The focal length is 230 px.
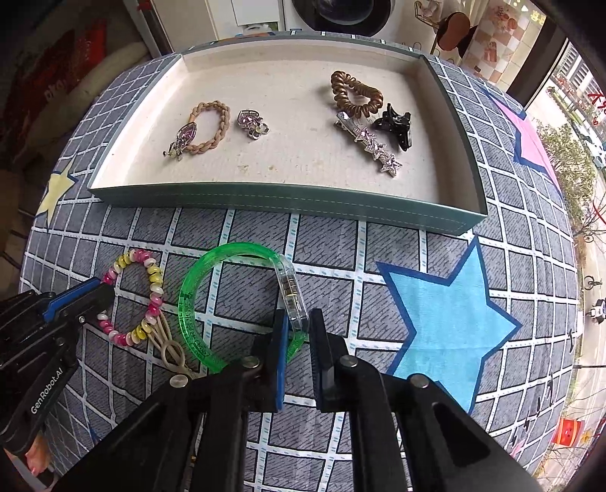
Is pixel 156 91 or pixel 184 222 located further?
pixel 156 91

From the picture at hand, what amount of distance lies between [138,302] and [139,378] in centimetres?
5.7

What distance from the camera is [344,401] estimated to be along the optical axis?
0.198 feet

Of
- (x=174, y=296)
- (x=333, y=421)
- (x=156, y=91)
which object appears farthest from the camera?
(x=156, y=91)

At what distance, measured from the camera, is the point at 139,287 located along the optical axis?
0.140 metres

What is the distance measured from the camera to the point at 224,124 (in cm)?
16.0

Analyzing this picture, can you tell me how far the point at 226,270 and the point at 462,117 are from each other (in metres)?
0.277

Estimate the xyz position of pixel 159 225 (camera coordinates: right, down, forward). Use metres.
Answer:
(-0.102, -0.024, 0.151)

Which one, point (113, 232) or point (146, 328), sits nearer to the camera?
point (146, 328)

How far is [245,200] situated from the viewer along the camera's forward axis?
13.4 centimetres

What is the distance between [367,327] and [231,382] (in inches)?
3.54

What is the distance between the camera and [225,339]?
0.130 m

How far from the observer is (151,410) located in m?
0.047

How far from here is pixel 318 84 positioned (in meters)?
0.177

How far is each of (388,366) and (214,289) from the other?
0.116 metres

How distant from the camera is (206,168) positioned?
157 mm

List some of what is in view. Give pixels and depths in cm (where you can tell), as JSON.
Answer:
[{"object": "star barrette", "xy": [373, 146], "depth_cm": 14.4}, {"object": "green bangle", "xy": [189, 295]}, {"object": "green tray", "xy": [265, 197], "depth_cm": 12.7}, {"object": "bead bracelet", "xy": [152, 271]}, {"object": "heart brooch", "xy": [250, 123], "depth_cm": 15.8}, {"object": "braided hair tie", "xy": [212, 129]}]

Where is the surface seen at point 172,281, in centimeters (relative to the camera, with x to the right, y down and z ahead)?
(-8.3, 1.6, 14.0)
